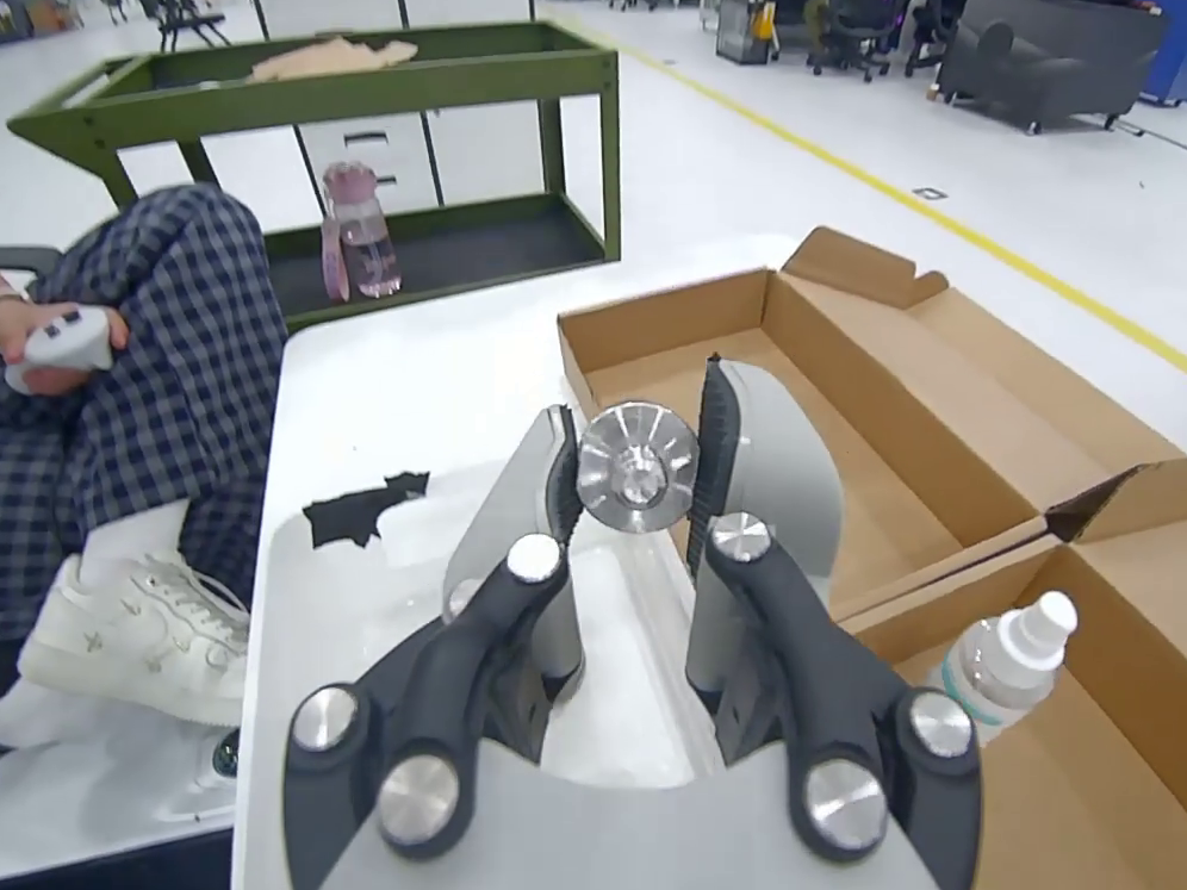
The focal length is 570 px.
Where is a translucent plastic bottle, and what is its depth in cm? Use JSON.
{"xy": [1002, 666], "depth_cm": 22.5}
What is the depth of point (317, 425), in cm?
49.6
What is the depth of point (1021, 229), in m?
2.177
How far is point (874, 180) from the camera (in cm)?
250.0
